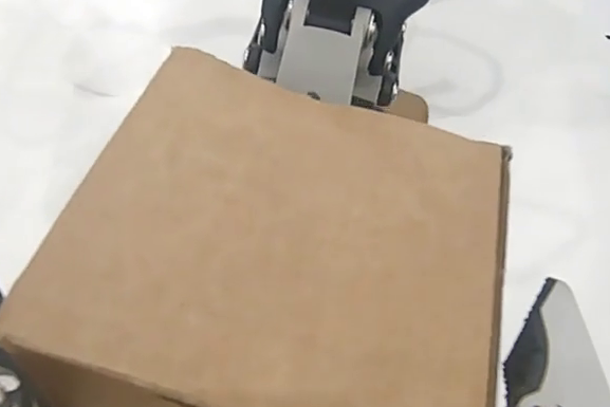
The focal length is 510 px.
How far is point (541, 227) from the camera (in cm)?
21.3
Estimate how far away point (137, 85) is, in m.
0.226
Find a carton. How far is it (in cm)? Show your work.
Location: (269, 287)
Endpoints: (57, 219), (498, 358)
Size in pixels = √((498 - 57)² + (358 - 219)²) = 462 px
Real size ≈ 8.1 cm
Distance from the camera = focal length × real size / size in pixels = 510 × 8.1 / 462 = 8.9 cm
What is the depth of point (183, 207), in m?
0.095
